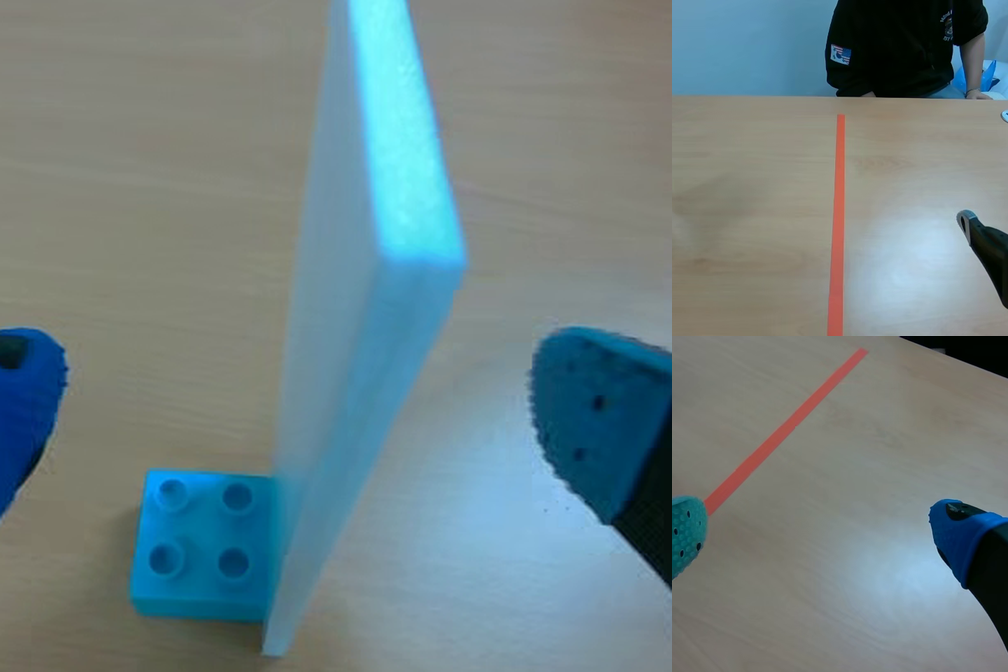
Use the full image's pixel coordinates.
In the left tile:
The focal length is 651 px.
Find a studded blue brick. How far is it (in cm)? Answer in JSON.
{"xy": [198, 544], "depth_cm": 15.4}
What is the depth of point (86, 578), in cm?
16.5
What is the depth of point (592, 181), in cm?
25.4
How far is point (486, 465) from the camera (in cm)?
18.7
